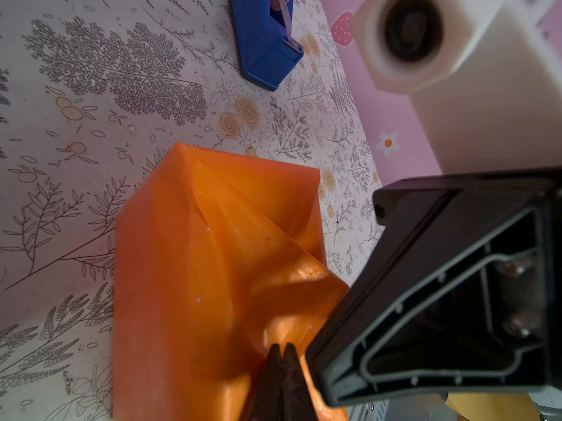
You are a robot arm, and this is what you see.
Comparing the tape dispenser near <266, 44> and the paper near <193, 273>, the smaller distance from the camera belongs to the paper.
The estimated depth of the surface at <135, 99> from the camera is 8.2 in.
The estimated depth of the surface at <507, 48> from the camera is 2.7 in.
Checking the surface at <124, 153> against the surface at <342, 181>, the farther from the camera turns out to be the surface at <342, 181>.
